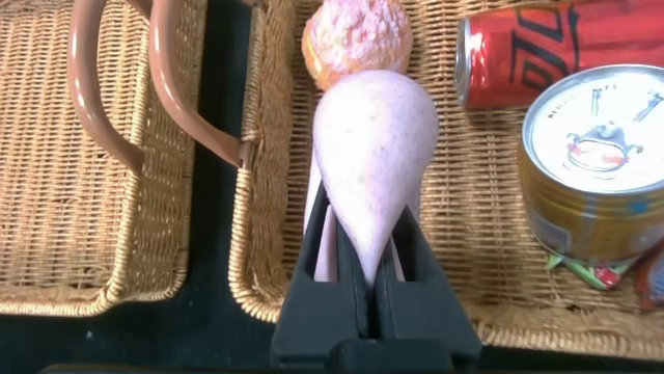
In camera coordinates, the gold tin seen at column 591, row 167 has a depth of 12.9 centimeters.
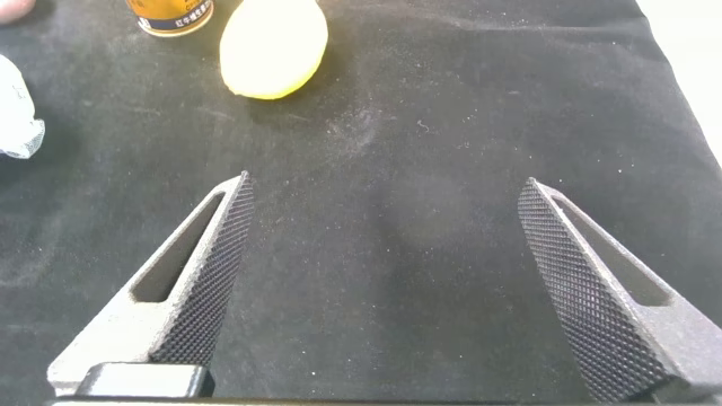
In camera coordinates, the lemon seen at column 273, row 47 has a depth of 23.9 centimeters.
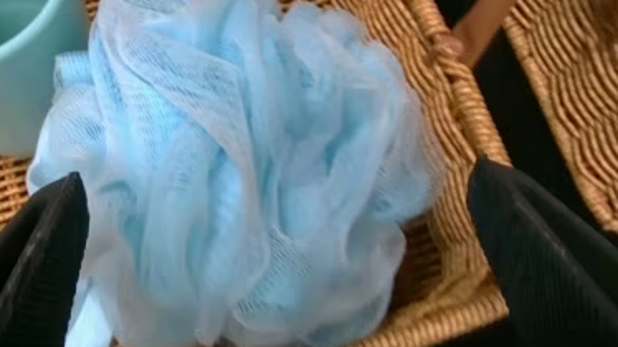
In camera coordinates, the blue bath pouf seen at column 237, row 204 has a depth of 14.6 centimeters.
